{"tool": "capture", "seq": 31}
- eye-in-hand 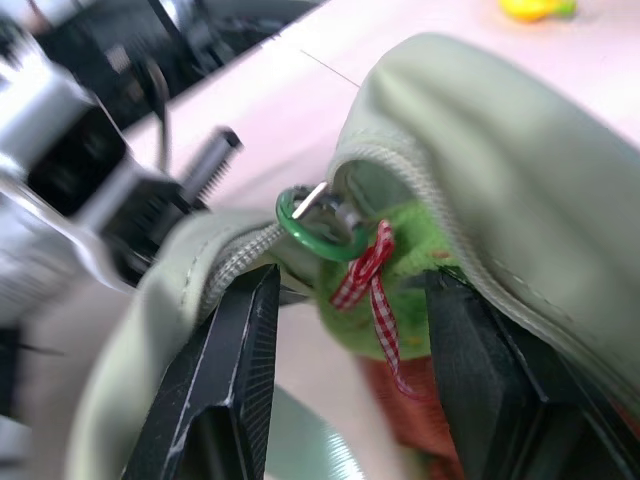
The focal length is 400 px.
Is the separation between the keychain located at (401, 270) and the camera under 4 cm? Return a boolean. false
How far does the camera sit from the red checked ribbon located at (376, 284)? Looks like 9.8 cm.
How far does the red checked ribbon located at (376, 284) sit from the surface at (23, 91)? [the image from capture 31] Straight line: 12.6 cm.
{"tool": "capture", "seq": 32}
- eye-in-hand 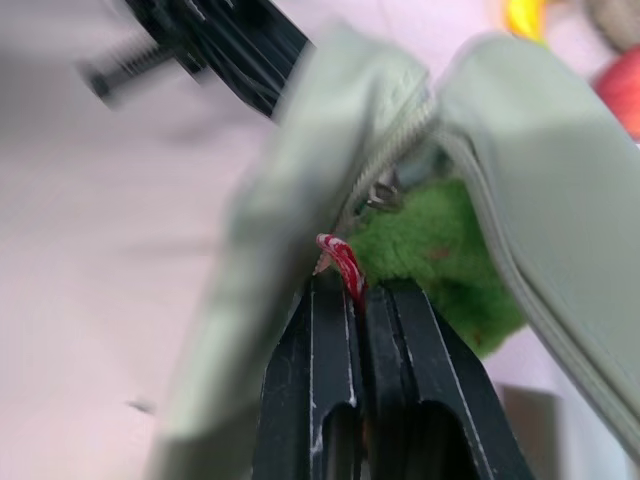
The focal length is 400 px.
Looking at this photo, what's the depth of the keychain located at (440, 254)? It's 8.8 cm away.
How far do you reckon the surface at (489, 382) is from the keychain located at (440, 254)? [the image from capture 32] approx 3.2 cm
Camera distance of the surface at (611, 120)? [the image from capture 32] Roughly 9.0 cm from the viewpoint.
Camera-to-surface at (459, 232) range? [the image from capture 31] 7.2 cm from the camera.
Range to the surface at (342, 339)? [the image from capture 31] 11.6 cm, roughly.
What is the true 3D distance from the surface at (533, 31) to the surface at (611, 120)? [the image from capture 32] Close to 36.4 cm.
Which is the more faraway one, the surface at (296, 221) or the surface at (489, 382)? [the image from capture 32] It would be the surface at (296, 221).
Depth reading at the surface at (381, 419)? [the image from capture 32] Around 6.1 cm.
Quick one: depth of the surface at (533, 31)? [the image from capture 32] Approximately 37.6 cm.
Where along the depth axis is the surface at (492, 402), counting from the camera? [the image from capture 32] 6.0 cm.
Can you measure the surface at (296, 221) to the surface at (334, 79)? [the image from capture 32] Roughly 3.5 cm.
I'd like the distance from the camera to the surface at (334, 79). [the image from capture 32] The surface at (334, 79) sits about 9.3 cm away.
